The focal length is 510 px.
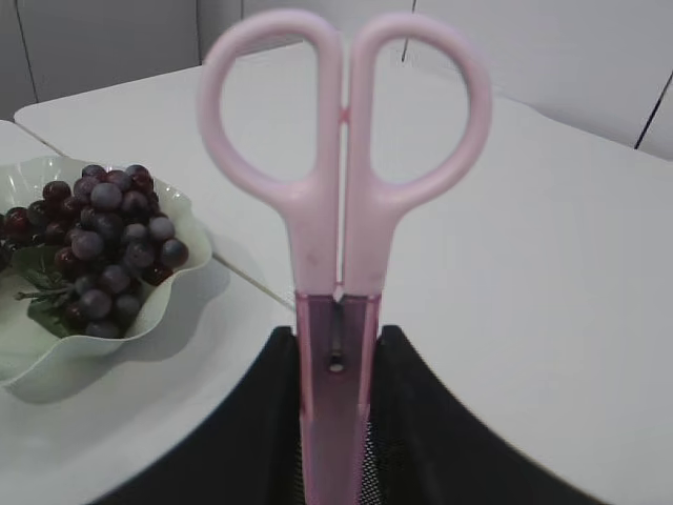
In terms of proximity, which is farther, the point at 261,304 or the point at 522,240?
the point at 522,240

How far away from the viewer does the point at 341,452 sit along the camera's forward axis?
0.432 ft

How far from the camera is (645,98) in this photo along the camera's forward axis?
73.7 cm

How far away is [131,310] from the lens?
13.16 inches

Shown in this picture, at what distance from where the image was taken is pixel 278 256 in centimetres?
44.4

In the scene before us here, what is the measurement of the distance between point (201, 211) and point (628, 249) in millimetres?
413

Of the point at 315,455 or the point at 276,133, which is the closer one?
the point at 315,455

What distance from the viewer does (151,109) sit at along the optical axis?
652 millimetres

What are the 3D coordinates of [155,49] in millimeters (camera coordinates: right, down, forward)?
(-401, -398, 1137)

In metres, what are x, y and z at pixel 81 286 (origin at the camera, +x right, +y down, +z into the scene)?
(-0.164, 0.035, 0.332)

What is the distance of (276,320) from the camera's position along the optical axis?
38.2 cm

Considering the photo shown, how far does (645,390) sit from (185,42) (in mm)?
1143

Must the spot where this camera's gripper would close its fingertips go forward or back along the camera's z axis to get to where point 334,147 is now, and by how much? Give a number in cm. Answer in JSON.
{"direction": "back", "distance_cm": 2.4}

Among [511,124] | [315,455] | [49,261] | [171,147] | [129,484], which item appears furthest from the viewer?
[511,124]

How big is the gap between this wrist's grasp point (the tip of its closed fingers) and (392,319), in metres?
0.281

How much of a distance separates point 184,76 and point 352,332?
72.6cm

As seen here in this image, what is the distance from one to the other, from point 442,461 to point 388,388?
26mm

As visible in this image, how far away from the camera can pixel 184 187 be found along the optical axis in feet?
1.691

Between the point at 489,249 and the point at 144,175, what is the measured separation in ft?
1.008

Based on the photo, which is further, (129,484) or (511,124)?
(511,124)

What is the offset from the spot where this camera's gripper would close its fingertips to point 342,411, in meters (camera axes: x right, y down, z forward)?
(0.002, 0.018, 0.004)

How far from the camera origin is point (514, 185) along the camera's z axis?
59.1 cm

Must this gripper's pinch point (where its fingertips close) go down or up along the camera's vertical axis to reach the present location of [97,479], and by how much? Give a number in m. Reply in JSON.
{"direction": "down", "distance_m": 0.105}

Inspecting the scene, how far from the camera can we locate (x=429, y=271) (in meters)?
0.447

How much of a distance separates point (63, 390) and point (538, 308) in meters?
0.349

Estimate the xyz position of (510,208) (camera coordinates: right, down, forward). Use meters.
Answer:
(0.182, -0.025, 0.549)

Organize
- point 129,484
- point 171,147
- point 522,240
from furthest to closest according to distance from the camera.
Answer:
point 171,147
point 522,240
point 129,484
